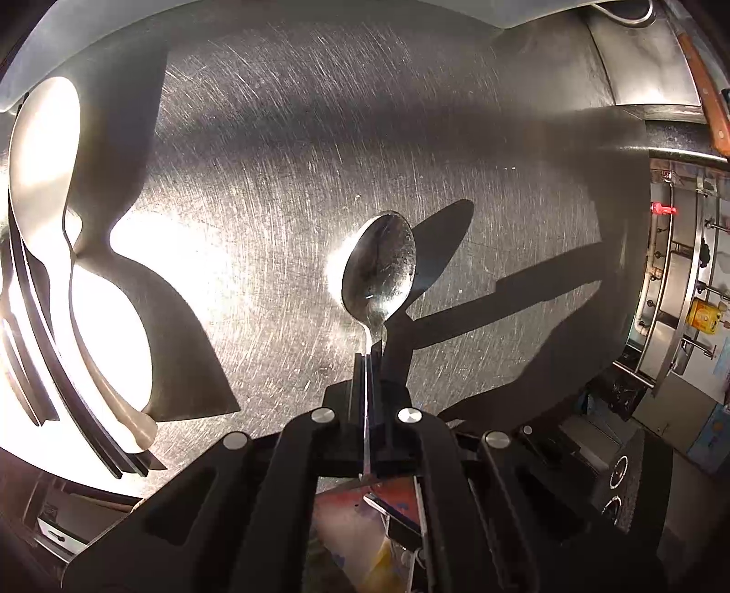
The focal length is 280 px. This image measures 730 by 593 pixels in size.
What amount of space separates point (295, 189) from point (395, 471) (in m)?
0.119

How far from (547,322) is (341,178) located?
0.661ft

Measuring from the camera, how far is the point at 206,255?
11.6 centimetres

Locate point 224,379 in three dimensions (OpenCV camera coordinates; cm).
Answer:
(-7.7, 4.6, 13.5)

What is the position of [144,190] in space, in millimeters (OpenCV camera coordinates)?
(-105, -50, 96)

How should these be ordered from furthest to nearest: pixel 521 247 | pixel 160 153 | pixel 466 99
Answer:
pixel 521 247
pixel 466 99
pixel 160 153

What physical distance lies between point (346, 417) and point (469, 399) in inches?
5.91

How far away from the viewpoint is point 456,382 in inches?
7.34

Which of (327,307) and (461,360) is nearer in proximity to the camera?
(327,307)

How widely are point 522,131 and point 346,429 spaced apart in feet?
0.661

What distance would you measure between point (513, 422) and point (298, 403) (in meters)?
0.214

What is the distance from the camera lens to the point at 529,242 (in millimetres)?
173

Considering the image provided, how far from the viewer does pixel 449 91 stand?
12.5cm

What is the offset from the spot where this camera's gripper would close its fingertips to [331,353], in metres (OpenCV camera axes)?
(-0.018, -0.003, 0.019)

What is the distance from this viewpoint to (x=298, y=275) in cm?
13.3

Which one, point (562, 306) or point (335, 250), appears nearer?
point (335, 250)

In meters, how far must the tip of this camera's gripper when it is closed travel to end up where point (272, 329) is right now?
0.050

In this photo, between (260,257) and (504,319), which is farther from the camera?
(504,319)

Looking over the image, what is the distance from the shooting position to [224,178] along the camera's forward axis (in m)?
0.108

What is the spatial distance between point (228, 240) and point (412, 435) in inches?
4.35

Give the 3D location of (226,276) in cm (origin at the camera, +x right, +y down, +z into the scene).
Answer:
(-6.6, -0.9, 12.2)

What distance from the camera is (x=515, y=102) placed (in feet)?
0.454

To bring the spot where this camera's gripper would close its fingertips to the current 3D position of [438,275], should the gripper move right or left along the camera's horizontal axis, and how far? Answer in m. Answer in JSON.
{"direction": "right", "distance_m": 0.042}

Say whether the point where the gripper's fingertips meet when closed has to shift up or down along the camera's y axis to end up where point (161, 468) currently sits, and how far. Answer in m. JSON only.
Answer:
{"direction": "down", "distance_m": 0.093}

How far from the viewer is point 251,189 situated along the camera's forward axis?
0.114 metres

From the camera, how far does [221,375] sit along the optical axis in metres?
0.134

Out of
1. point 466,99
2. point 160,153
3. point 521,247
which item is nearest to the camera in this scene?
point 160,153
